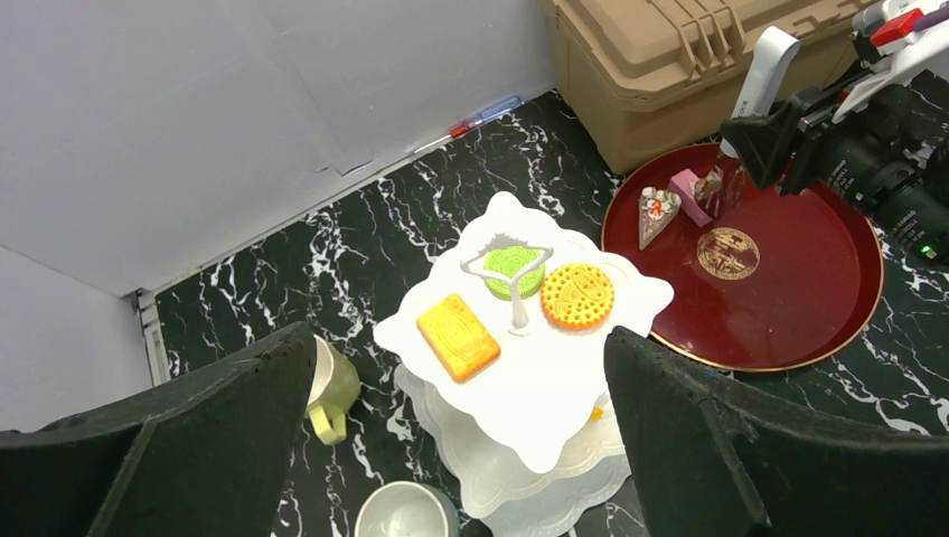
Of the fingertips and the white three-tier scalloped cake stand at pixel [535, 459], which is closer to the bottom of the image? The white three-tier scalloped cake stand at pixel [535, 459].
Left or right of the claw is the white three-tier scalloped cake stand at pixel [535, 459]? Right.
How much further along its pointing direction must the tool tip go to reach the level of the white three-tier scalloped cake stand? 13 mm.
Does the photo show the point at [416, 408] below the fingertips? Yes.
